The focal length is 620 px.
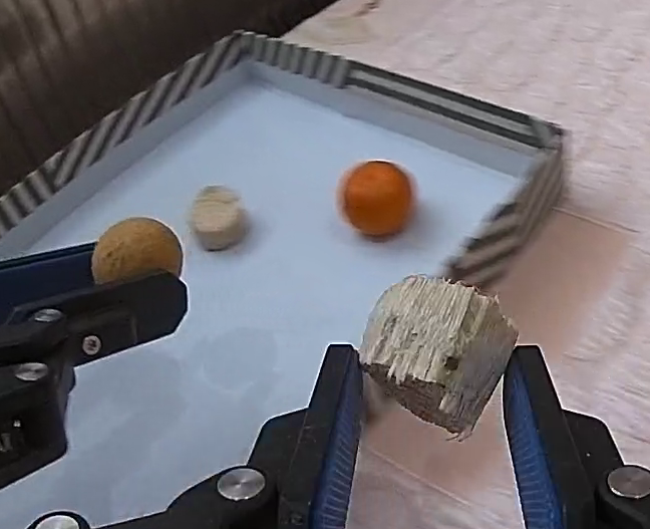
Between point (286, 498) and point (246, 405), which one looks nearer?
point (286, 498)

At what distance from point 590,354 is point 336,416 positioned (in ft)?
0.46

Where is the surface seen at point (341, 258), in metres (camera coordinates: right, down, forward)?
(0.007, -0.002, 0.264)

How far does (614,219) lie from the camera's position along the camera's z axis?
243 mm

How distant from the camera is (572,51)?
33.7 cm

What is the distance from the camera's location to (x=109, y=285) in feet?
0.53

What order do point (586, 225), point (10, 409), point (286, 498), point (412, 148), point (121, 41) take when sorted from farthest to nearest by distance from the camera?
point (121, 41), point (412, 148), point (586, 225), point (10, 409), point (286, 498)

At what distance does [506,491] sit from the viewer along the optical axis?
181mm

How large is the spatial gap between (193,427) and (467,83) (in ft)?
0.78

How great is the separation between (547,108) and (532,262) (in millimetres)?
109

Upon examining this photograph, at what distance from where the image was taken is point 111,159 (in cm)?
33.9

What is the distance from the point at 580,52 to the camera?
335mm

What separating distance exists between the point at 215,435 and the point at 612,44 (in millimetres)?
314

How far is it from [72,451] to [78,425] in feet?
0.04

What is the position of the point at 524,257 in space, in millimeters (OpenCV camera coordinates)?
(81, -2, 242)

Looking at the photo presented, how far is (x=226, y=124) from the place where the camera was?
14.02 inches

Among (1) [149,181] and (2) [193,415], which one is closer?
(2) [193,415]

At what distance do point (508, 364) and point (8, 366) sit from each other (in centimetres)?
10.2

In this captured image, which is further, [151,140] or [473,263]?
[151,140]

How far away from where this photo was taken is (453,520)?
0.588 feet

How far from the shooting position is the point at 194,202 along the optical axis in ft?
0.94

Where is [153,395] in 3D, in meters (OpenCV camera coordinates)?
(-0.069, 0.053, 0.239)

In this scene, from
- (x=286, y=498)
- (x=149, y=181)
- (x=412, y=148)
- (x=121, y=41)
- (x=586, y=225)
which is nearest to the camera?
(x=286, y=498)
